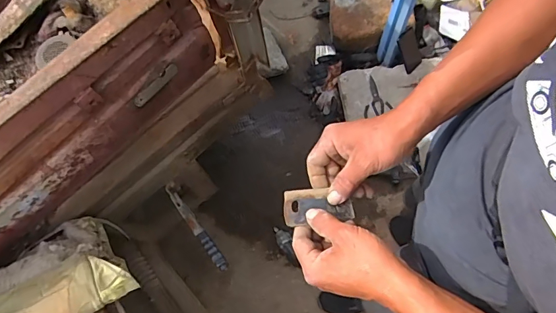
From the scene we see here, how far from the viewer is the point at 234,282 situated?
4.548 ft

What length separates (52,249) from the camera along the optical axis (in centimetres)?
68.2

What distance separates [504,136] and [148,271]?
88.8 centimetres

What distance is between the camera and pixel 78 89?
0.560 meters

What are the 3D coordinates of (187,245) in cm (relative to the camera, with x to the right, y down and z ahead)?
(-31.1, 30.5, 140.8)

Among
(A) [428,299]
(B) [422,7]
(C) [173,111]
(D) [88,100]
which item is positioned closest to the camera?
(A) [428,299]

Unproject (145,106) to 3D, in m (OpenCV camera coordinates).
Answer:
(-0.218, -0.082, 0.668)

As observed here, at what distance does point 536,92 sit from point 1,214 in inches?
27.12

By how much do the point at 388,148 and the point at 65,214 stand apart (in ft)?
2.168

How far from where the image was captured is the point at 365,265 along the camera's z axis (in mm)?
400

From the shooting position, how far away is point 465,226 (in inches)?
16.52

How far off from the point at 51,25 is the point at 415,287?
926mm

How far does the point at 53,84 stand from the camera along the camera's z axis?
52.7cm

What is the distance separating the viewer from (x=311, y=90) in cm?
159.6

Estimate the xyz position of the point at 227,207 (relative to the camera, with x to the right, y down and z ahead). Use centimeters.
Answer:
(-18.1, 17.9, 145.4)

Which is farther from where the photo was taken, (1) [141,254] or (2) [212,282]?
(2) [212,282]

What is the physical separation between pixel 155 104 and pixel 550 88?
1.877ft

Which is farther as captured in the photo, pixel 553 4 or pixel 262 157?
pixel 262 157

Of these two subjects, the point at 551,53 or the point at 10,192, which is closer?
the point at 551,53

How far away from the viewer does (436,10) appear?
1.625m

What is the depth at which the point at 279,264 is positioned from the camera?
1.418 metres

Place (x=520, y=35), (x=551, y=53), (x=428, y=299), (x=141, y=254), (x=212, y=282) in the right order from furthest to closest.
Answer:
(x=212, y=282) → (x=141, y=254) → (x=520, y=35) → (x=428, y=299) → (x=551, y=53)

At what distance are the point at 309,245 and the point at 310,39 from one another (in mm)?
1354
